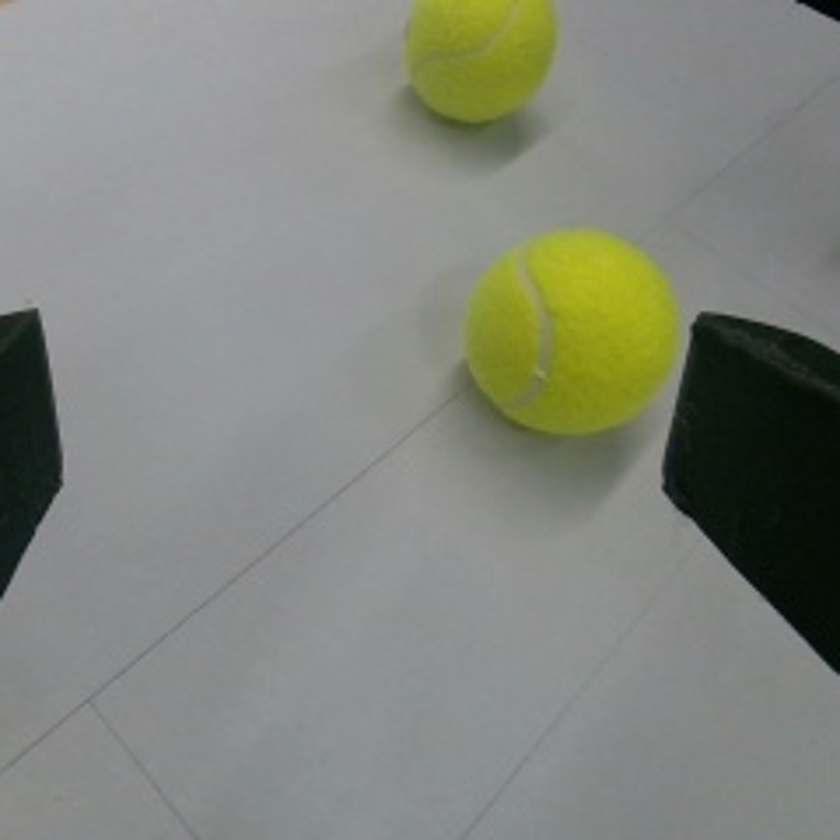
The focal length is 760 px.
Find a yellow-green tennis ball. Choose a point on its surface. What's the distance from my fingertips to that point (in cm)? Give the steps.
Where the fingertips would meet: at (348, 387), depth ≈ 10.8 cm
Yellow-green tennis ball: at (481, 43), depth ≈ 31.2 cm
Ahead = object depth - fingertip depth = 31.2 - 10.8 = 20.4 cm
Right of the fingertips ≈ 6.4 cm
Down from the fingertips ≈ -15.1 cm
Distance = √(ahead² + right² + down²) = √(20.4² + 6.4² + (-15.1)²) = 26.2 cm
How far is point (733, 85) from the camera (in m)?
0.407
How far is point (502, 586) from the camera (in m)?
0.234
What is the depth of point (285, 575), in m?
0.228
